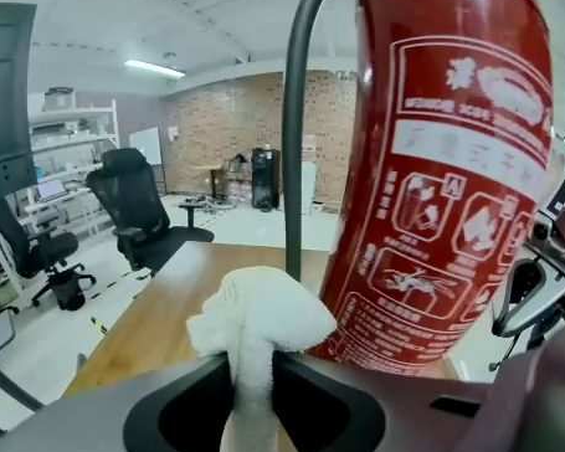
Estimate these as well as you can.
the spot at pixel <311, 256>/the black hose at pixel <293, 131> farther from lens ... The spot at pixel <311, 256>.
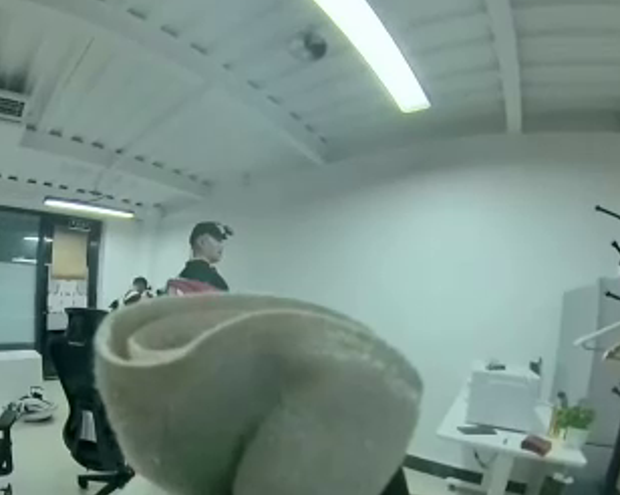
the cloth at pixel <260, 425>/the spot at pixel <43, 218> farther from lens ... The spot at pixel <43, 218>.
